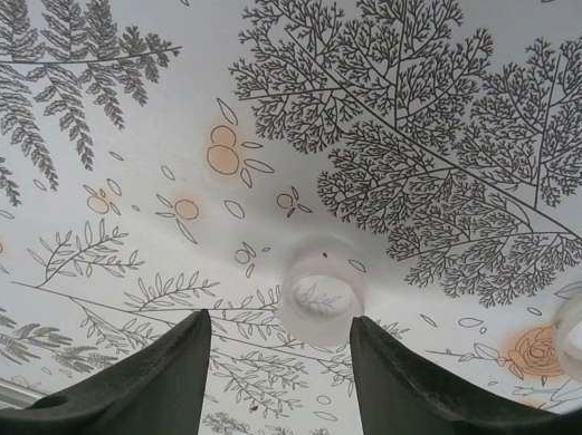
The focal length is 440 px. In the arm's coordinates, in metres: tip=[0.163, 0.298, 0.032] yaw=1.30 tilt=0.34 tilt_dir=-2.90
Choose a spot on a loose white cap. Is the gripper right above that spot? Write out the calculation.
Loose white cap: pixel (322, 296)
Where the gripper would land: (290, 284)
Gap right in the image ≈ 0.012 m
Gap up in the image ≈ -0.004 m
Image right, in the arm's axes = (cos(yaw), sin(yaw)) = (cos(1.30), sin(1.30)) = (0.267, 0.964)
Image up, in the arm's axes = (-sin(yaw), cos(yaw)) = (-0.964, 0.267)
Move = gap right · image right + gap up · image up = 0.012 · (0.267, 0.964) + (-0.004) · (-0.964, 0.267) = (0.007, 0.011) m
New position = tip + move = (0.163, 0.298) + (0.007, 0.011) = (0.170, 0.309) m
Distance to move = √(0.007² + 0.011²) = 0.013 m
Lined up (within 0.02 m)? 0.013 < 0.02, so yes
